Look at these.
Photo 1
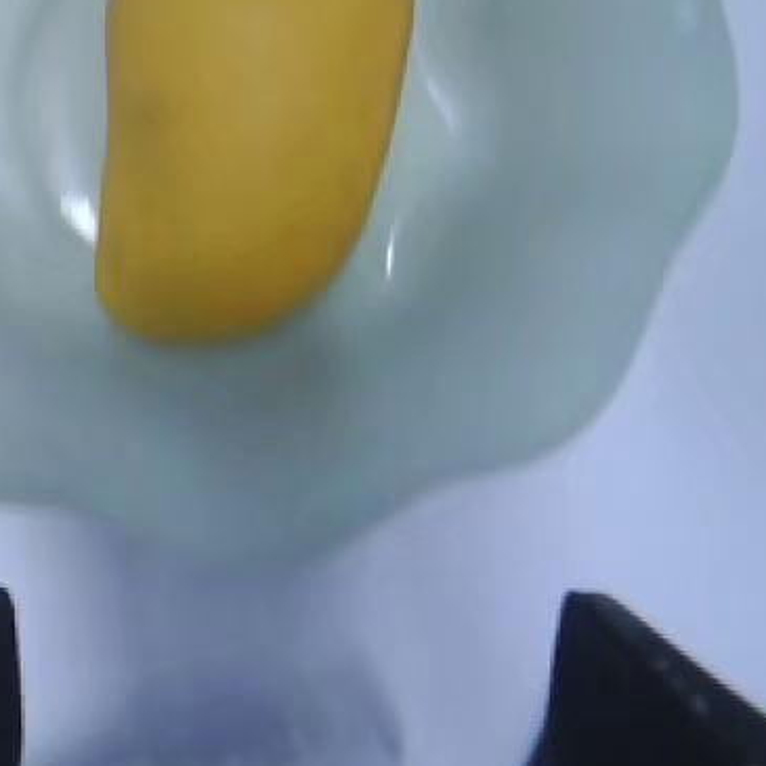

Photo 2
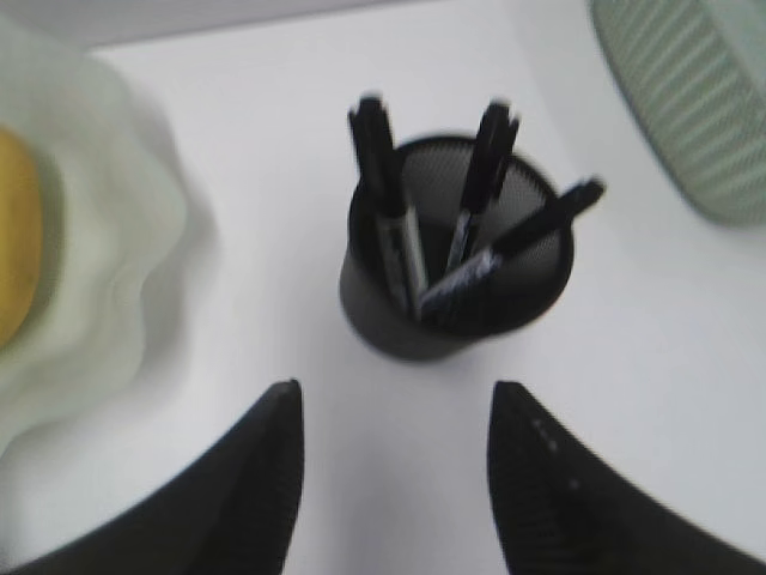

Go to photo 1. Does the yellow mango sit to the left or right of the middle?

left

